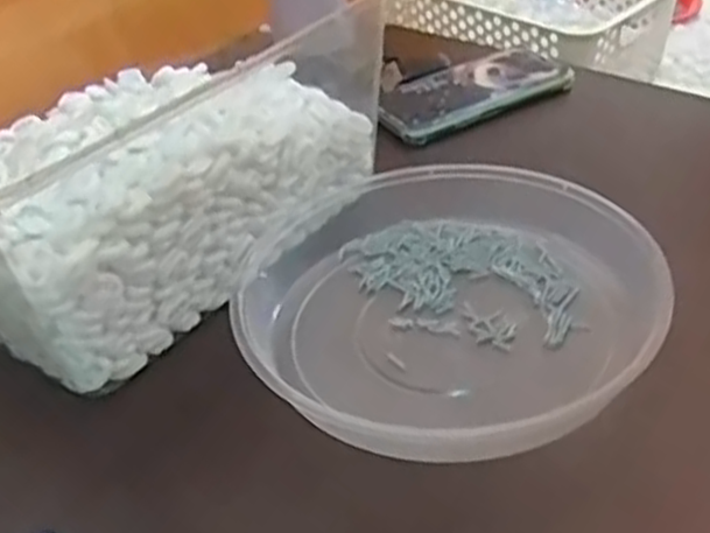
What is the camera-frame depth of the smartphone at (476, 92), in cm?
71.1
